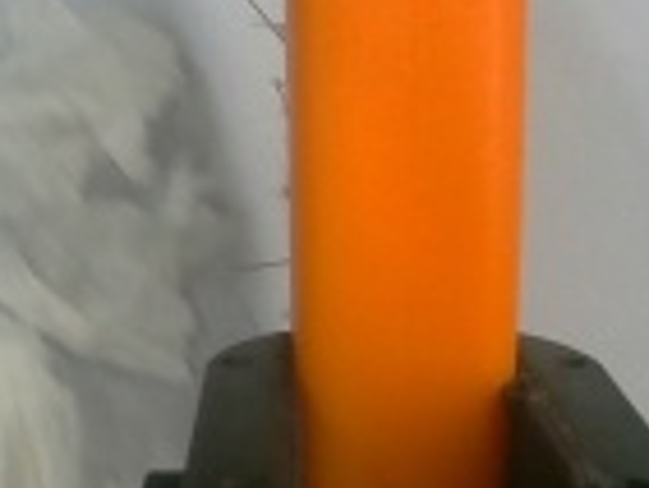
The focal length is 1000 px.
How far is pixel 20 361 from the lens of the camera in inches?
7.72

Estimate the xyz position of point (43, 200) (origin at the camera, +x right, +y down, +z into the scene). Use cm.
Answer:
(-5.8, -0.9, 20.8)

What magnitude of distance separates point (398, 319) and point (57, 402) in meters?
0.12

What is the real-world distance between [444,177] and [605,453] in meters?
0.03

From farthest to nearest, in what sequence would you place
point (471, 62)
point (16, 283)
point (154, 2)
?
point (154, 2) > point (16, 283) > point (471, 62)

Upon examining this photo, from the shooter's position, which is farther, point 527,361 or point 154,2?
point 154,2

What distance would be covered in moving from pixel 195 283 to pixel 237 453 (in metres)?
0.13

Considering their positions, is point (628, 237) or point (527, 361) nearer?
point (527, 361)

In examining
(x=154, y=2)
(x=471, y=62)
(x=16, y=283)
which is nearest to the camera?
(x=471, y=62)

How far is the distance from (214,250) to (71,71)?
50mm

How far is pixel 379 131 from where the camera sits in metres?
0.09

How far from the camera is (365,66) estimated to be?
0.294 feet

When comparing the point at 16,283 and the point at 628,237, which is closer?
the point at 16,283

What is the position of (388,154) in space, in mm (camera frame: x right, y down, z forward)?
(6, -8, 90)

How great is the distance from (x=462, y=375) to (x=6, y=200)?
0.459ft

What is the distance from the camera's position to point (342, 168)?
3.57 inches

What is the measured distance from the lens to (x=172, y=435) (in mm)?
195

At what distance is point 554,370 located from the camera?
98 millimetres

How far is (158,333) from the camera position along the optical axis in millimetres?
203

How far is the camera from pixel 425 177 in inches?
3.57

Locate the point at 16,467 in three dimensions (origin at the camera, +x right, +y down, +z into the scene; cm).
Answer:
(-6.0, 4.3, 18.9)

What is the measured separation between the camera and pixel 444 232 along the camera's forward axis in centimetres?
9.1

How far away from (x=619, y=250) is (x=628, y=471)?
15.7cm
